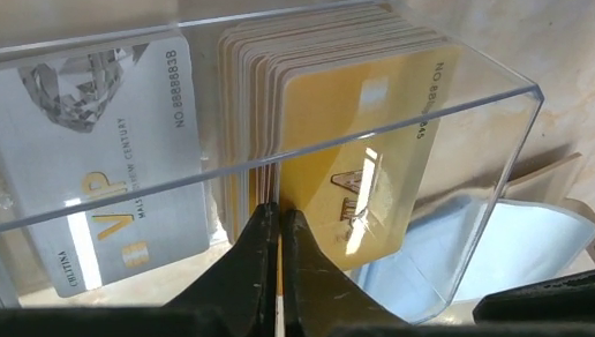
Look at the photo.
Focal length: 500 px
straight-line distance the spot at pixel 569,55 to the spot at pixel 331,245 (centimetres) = 15.0
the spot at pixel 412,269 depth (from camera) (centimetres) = 26.4
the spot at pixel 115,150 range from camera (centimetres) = 14.0
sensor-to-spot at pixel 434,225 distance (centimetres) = 24.9
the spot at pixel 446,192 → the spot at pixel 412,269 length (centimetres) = 4.5
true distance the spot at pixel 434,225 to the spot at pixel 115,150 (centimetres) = 16.5
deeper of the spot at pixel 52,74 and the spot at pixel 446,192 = spot at pixel 446,192
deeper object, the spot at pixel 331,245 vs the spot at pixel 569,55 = spot at pixel 569,55
